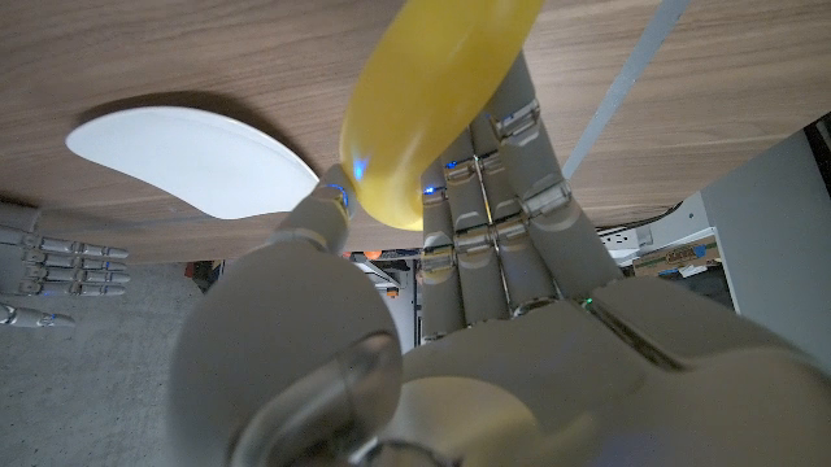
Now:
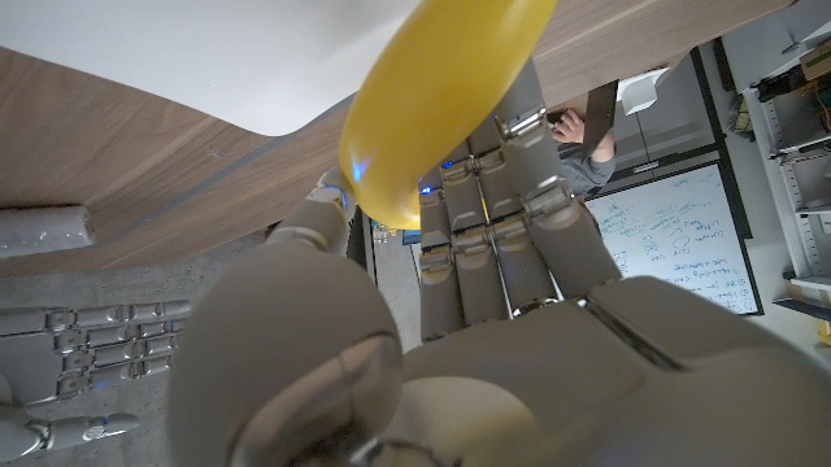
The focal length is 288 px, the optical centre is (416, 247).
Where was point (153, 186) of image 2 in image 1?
[112, 213]
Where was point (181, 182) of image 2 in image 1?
[135, 216]
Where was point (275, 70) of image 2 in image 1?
[230, 192]
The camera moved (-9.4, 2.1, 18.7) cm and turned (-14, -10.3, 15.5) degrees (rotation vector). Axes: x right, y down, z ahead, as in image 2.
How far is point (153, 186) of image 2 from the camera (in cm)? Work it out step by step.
Same point in image 1: (112, 213)
Lens distortion: small
With the camera's turn undone = (112, 213) rotated by (14, 10.3, -15.5) degrees = (192, 218)
Parallax in x = 192 − 153 = 39 px
Pixels from centre = 192 − 416 = -224 px
Depth = (focal length × move right − pixels from centre × move ahead) ÷ parallax = (288 × (-9.4) − (-224) × 18.7) ÷ 39 = (-2707.2 − (-4188.8)) ÷ 39 = 1481.6 ÷ 39 = 38.0 cm
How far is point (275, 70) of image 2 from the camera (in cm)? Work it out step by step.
Same point in image 1: (230, 192)
Lens distortion: small, but non-square pixels can throw off triangulation
Estimated depth ≈ 22.2 cm
